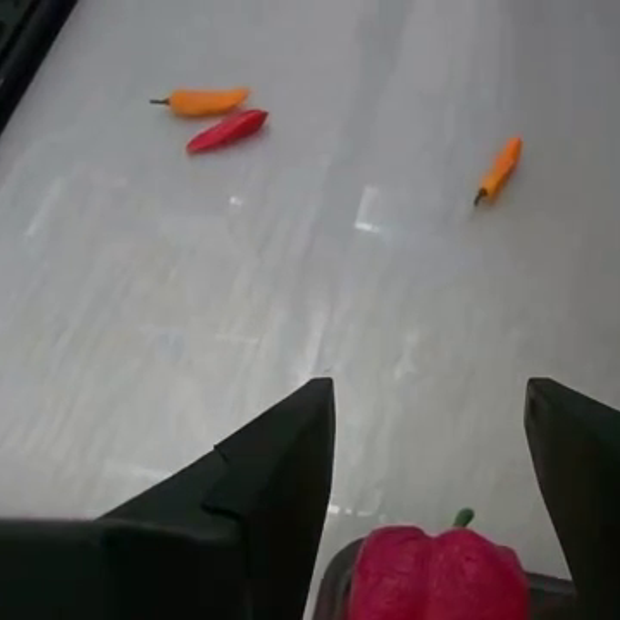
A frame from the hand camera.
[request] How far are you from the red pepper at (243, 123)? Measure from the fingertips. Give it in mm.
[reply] 332 mm
